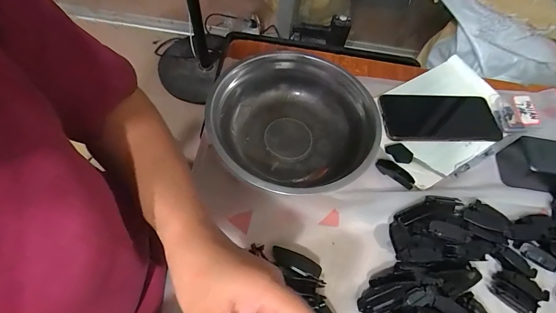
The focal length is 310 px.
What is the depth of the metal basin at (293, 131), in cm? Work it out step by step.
Opposite edges: (204, 122), (381, 122)
Physical size parallel to the image plane: about 22.3 cm
Size in pixels = 381 - 204 = 177 px
Distance from the camera = focal length * physical size / size in pixels = 310 * 22.3 / 177 = 39.1 cm
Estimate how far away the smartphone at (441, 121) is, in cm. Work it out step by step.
Opposite edges: (382, 118), (495, 119)
Physical size parallel to the image plane: about 16.5 cm
Size in pixels = sqrt((495 - 382)^2 + (119 - 118)^2) = 113 px
Distance from the camera = focal length * physical size / size in pixels = 310 * 16.5 / 113 = 45.3 cm
